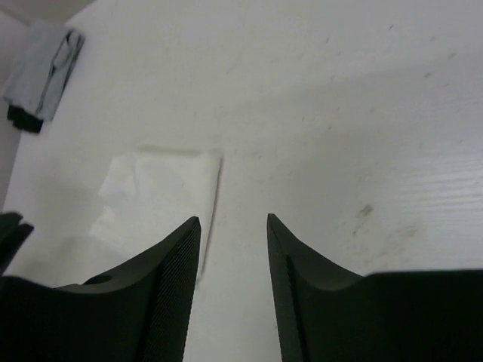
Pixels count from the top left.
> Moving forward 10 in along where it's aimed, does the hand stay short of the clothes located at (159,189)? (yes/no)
no
